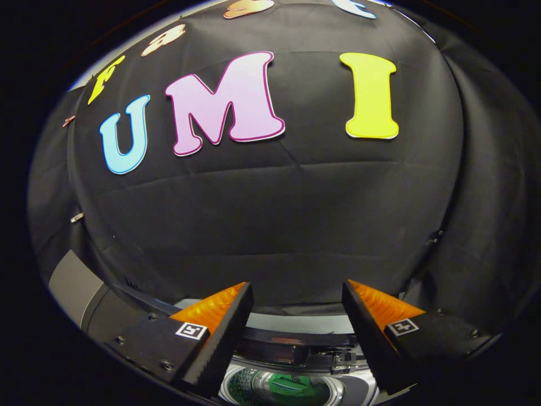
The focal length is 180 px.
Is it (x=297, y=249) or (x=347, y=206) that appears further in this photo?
(x=297, y=249)

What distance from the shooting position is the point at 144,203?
649mm

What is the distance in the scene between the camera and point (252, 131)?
47.8 cm

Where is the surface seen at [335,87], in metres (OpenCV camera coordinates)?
(0.161, -0.371, 0.379)

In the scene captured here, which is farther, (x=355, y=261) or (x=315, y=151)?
(x=355, y=261)

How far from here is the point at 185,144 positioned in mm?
520

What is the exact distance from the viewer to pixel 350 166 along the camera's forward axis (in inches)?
18.92

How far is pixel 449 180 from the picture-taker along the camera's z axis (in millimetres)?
405

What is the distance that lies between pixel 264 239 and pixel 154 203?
0.487 metres

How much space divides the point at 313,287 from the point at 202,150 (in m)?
0.772

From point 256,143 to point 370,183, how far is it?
366 millimetres

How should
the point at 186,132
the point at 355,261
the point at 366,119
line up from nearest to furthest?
the point at 366,119 → the point at 186,132 → the point at 355,261

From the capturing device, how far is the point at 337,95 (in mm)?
390

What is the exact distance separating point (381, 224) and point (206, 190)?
61.6 centimetres

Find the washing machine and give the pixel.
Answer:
(293,361)

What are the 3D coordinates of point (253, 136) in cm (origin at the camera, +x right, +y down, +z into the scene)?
(-5.4, -21.5, 48.6)

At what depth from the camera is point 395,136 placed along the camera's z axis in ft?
1.341

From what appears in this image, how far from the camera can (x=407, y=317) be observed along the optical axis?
0.195 feet
